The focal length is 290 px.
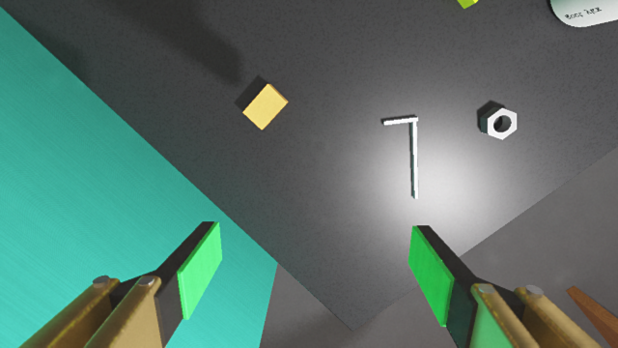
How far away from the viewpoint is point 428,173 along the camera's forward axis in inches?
11.88

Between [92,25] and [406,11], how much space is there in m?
0.289

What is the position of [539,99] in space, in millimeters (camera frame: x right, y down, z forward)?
(221, -72, 278)

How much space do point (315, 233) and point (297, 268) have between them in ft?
0.163

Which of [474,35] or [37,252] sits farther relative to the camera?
[37,252]

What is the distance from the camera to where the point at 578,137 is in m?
0.287

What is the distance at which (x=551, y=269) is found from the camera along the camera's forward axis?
1141 mm

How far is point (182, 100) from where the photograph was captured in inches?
11.29

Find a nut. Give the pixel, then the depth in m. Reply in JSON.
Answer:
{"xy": [505, 125], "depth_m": 0.280}

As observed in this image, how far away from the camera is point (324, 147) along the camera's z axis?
0.974 ft

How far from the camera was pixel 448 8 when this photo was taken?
258 millimetres

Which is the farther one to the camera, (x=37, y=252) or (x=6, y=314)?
(x=37, y=252)

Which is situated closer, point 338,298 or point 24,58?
point 338,298

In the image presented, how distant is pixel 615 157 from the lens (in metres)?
1.009

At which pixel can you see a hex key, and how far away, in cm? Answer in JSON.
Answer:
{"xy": [413, 147], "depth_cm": 28.9}

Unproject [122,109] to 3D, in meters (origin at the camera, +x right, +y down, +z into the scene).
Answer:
(-0.187, -0.064, 0.291)

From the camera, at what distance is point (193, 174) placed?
0.309m

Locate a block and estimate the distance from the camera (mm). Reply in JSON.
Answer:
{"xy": [266, 106], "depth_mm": 271}

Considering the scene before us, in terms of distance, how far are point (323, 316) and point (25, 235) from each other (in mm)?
1106

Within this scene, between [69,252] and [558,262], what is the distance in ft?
4.955
